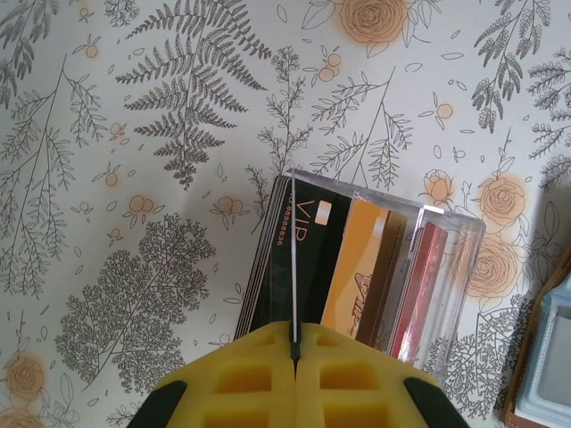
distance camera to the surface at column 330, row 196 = 16 cm.
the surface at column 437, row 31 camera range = 22 cm.
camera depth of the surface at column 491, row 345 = 21 cm.
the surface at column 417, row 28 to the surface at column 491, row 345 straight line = 20 cm.
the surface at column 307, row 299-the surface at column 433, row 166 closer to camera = The surface at column 307, row 299.
